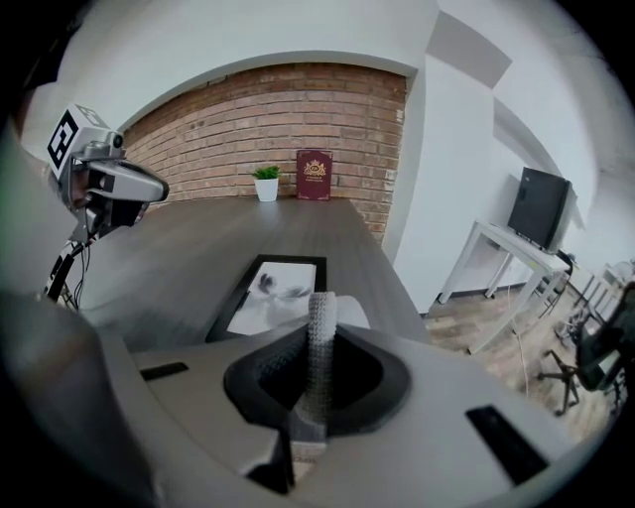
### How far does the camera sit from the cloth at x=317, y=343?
The z-distance from the camera to the cloth at x=317, y=343 is 8 centimetres.

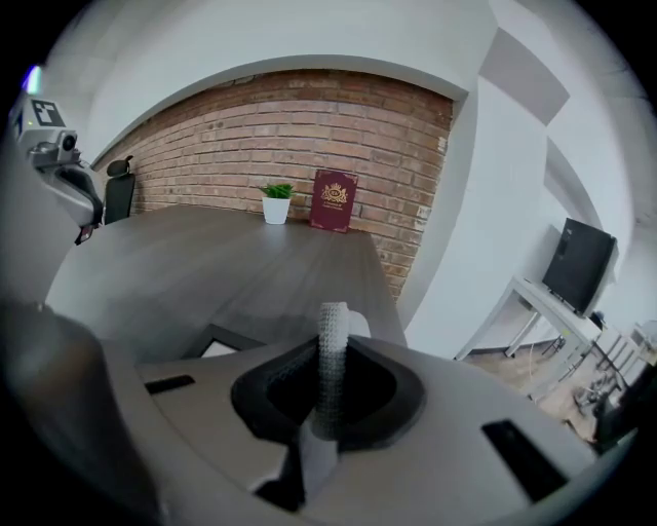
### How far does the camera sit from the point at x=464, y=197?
The z-distance from the camera to the point at x=464, y=197 is 39 centimetres.

